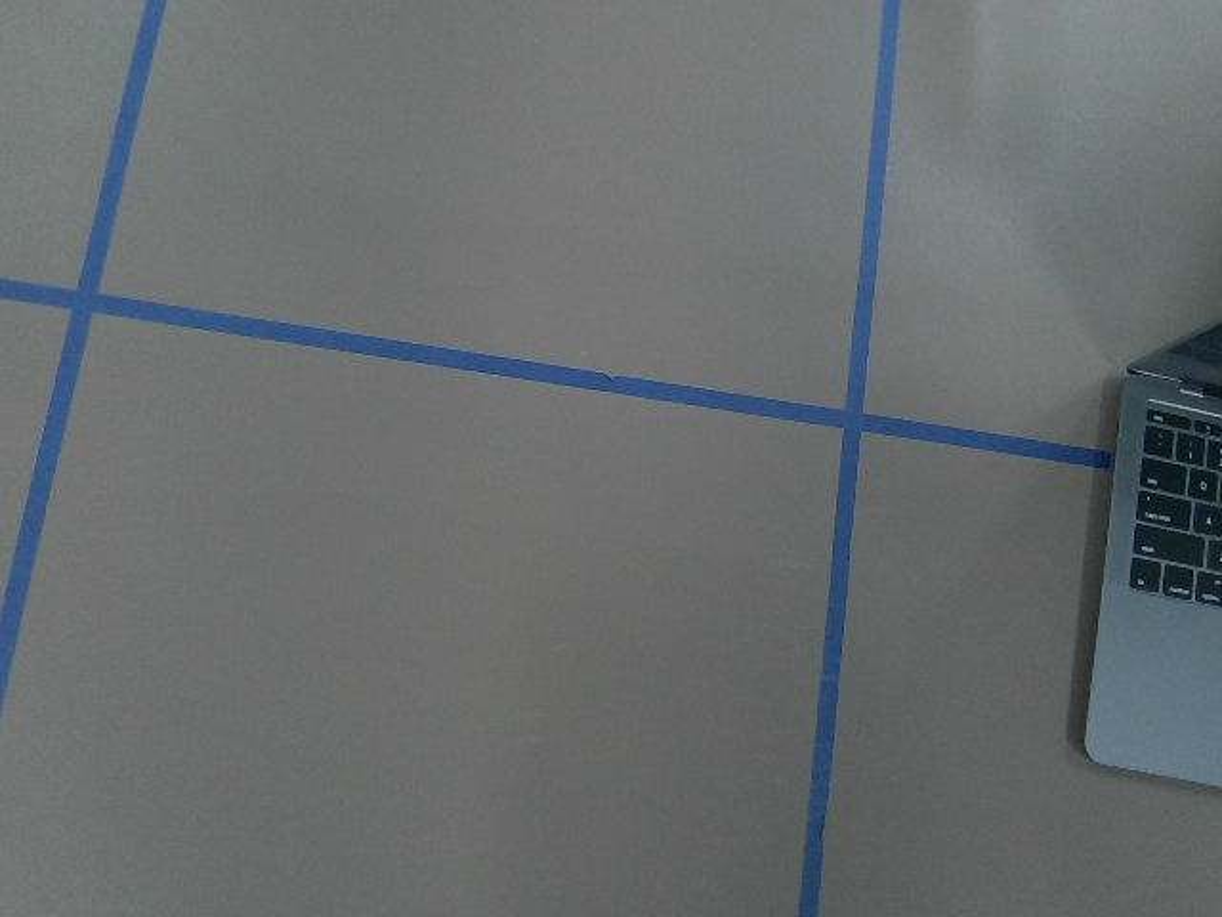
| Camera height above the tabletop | 45.9 cm |
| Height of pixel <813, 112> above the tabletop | 0.0 cm |
